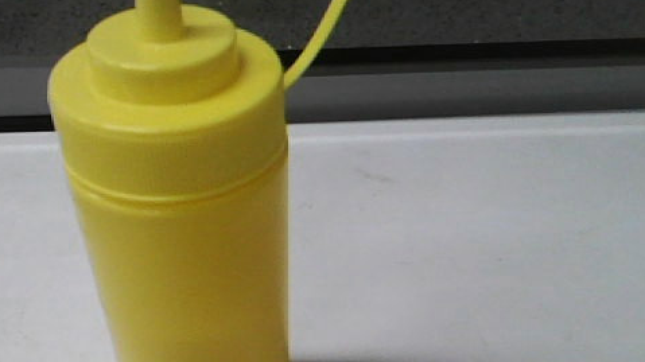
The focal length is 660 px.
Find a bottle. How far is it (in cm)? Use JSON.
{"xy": [167, 100], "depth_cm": 16.7}
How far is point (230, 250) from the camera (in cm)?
18.8
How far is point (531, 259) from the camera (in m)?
0.359
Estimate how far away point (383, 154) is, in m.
0.440
